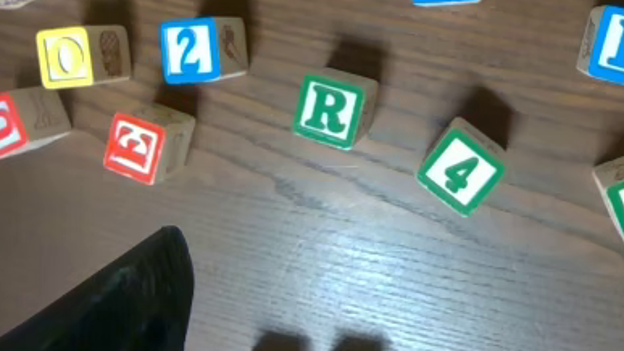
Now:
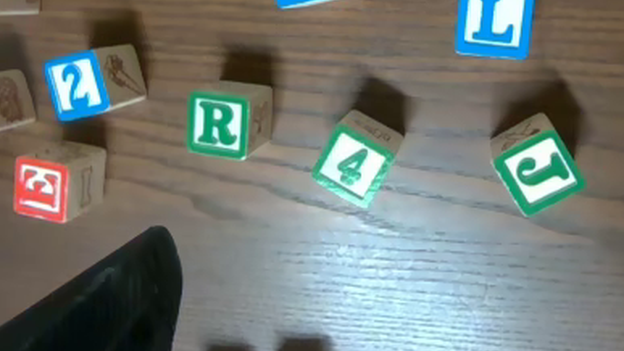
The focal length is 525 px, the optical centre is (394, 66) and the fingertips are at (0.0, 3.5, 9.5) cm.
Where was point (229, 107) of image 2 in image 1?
[343, 95]
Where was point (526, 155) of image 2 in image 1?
out of view
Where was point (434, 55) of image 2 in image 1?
[550, 74]
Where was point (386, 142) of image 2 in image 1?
[496, 154]
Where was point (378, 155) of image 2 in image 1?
[489, 166]
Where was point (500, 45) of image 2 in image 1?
out of view
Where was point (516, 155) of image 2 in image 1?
out of view
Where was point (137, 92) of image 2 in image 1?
[241, 66]
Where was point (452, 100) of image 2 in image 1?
[560, 121]
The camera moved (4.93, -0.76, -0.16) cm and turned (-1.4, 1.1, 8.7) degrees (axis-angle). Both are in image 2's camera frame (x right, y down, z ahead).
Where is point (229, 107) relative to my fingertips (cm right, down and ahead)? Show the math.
In image 1: (343, 95)
Lens distortion: small
With the camera's turn undone = (343, 95) rotated by (1.4, -1.1, -8.7) degrees = (337, 90)
Shift in x = 337 − 229 = 108 px
Pixels from centre = 337 − 394 = -57 px
Depth = (focal length × move right − pixels from centre × move ahead) ÷ shift = (525 × 4.93 − (-57) × (-0.16)) ÷ 108 = (2588.25 − 9.12) ÷ 108 = 2579.13 ÷ 108 = 23.9 cm
Right of the camera = (x − centre x) × depth ÷ focal length = (229 − 394) × 23.9 ÷ 525 = -7.5 cm
Down from the camera = (y − centre y) × depth ÷ focal length = (107 − 66) × 23.9 ÷ 525 = 1.9 cm
From the fingertips = (right, down, depth) − fingertips = (-7.5, 1.9, 23.9) − (0.0, 3.5, 9.5) = (-7.5, -1.6, 14.4) cm
Is that point where the fingertips would close? no
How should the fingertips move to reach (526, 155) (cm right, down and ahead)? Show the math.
In image 1: out of view, so can't triangulate
Depth by eye ≈ 22.2 cm
Right of the camera = (x − centre x) × depth ÷ focal length = (526 − 394) × 22.2 ÷ 525 = 5.6 cm
Down from the camera = (y − centre y) × depth ÷ focal length = (155 − 66) × 22.2 ÷ 525 = 3.8 cm
From the fingertips = (right, down, depth) − fingertips = (5.6, 3.8, 22.2) − (0.0, 3.5, 9.5) = (5.6, 0.3, 12.7) cm
Is that point where the fingertips would close? no
